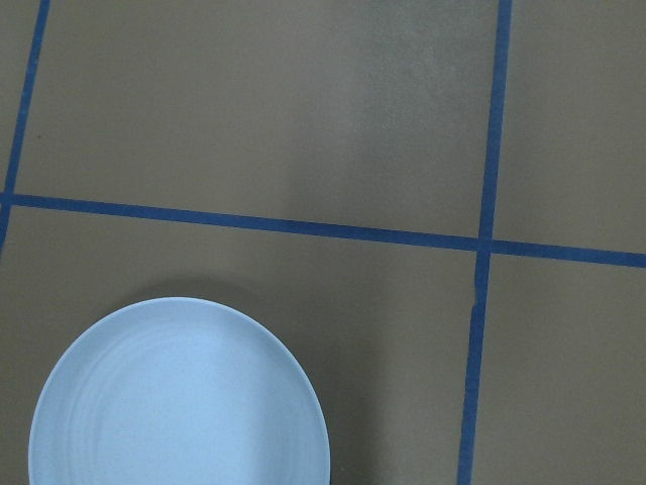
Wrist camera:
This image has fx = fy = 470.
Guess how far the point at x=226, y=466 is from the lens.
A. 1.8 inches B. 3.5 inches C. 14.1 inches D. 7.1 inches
C.
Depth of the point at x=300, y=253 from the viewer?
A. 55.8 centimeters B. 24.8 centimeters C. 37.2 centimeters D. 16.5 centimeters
C.
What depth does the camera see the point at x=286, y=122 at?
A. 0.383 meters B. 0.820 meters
A.
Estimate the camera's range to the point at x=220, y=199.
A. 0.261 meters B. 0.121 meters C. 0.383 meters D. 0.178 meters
C.
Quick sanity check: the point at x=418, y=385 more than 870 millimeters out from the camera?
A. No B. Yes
A.
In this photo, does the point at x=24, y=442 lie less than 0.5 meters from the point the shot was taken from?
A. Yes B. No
A.
